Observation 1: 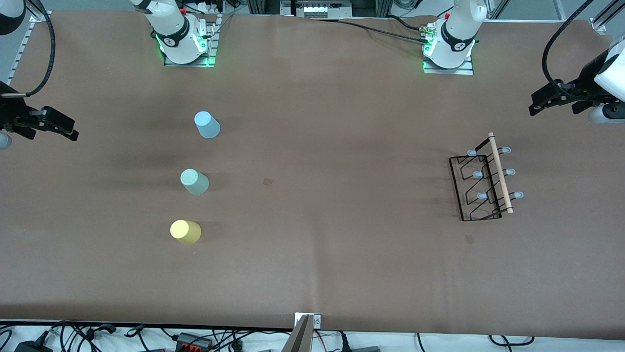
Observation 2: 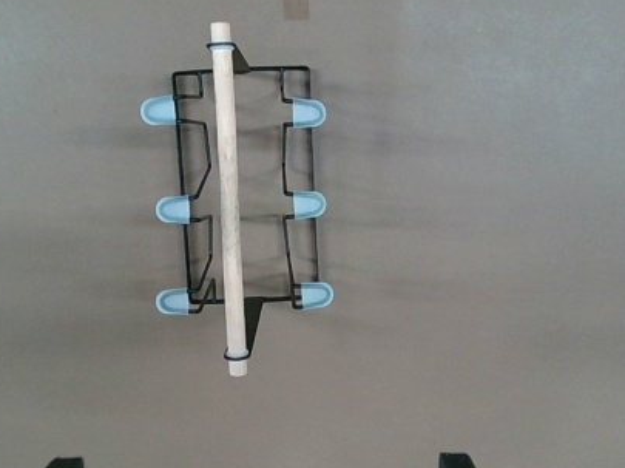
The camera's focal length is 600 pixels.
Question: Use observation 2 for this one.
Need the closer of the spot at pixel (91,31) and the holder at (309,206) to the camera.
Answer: the holder at (309,206)

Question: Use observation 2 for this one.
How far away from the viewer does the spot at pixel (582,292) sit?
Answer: about 61.7 cm

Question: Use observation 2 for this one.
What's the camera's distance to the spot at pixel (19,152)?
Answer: about 57.7 cm

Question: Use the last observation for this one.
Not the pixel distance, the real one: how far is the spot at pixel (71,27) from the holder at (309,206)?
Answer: about 30.3 cm

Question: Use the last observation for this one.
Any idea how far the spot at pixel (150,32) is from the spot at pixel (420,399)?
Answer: about 45.7 cm

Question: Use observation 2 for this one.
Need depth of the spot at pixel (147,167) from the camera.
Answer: about 58.3 cm

